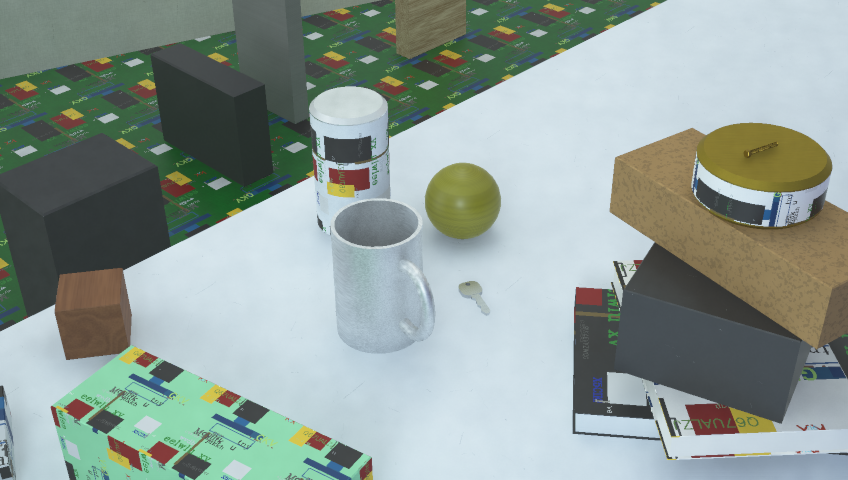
estimated depth of the ball at x=462, y=200 ... 93.4 centimeters
depth excess of pixel x=112, y=173 over the can at x=348, y=149 ... 129.1 centimeters
the block at x=93, y=313 distance from lens ... 82.7 centimeters
